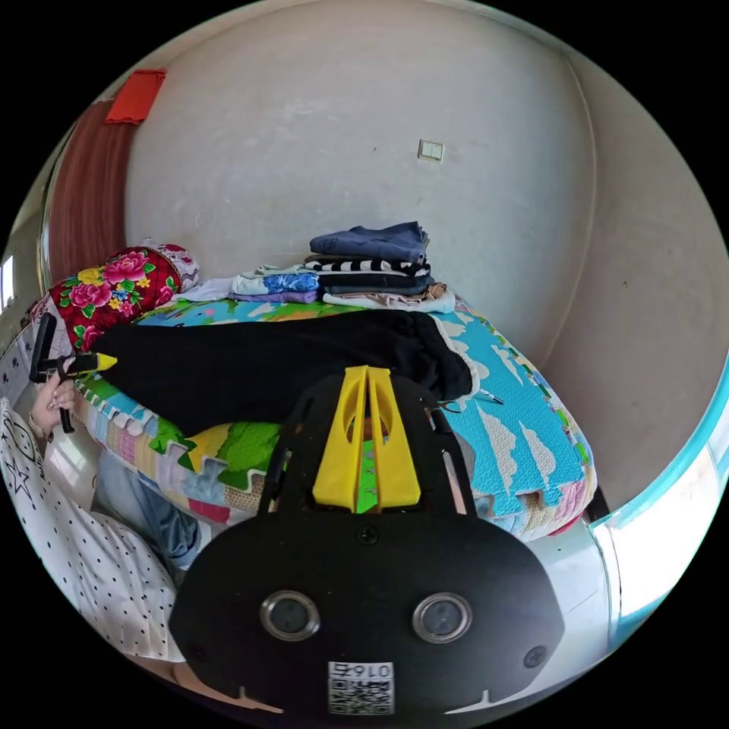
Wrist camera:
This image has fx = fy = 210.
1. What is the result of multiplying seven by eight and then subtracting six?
Fifty.
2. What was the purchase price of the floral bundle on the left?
The price of the floral bundle cannot be determined from the photo.
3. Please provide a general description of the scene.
A garment is spread out on a padded surface covered with a patterned foam mat, with a stack of folded clothes behind it near a plain wall. A gripper is visible in the foreground, and a person on the left is holding another gripping device. A floral bundle rests at the left end of the surface.
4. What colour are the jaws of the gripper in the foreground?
The jaws of the gripper are yellow.
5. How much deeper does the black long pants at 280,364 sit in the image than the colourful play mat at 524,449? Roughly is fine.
11 cm
